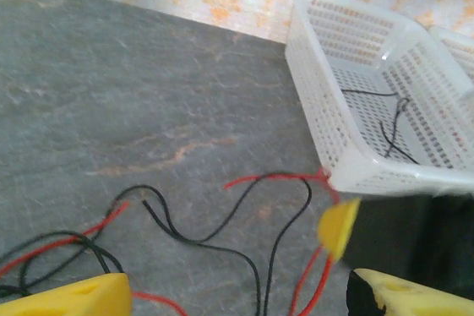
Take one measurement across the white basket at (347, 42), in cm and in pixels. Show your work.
Real span ≈ 25.8 cm
Edge pixels: (300, 99), (466, 76)
Apparent span = √((466 − 300)² + (99 − 76)²) = 168 px
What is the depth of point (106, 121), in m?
0.364
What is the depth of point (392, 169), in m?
0.311
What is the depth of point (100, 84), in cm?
39.2
